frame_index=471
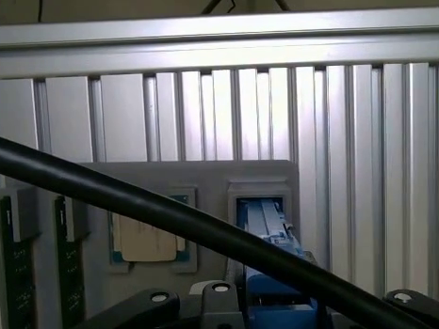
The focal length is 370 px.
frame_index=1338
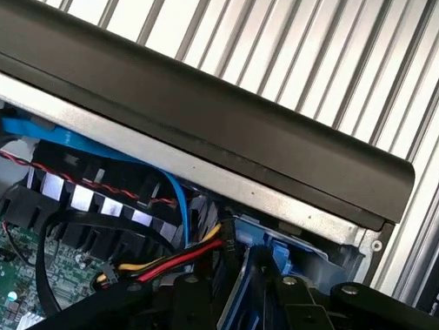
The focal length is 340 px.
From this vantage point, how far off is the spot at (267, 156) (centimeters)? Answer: 15.4
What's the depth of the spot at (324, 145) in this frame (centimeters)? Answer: 15.8
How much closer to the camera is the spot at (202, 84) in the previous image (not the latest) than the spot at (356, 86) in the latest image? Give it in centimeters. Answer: 7.3
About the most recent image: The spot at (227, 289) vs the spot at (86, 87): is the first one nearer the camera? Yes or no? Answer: No.
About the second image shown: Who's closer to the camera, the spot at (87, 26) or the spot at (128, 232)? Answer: spot at (87, 26)
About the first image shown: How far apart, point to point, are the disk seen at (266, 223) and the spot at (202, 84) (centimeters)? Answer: 13.0
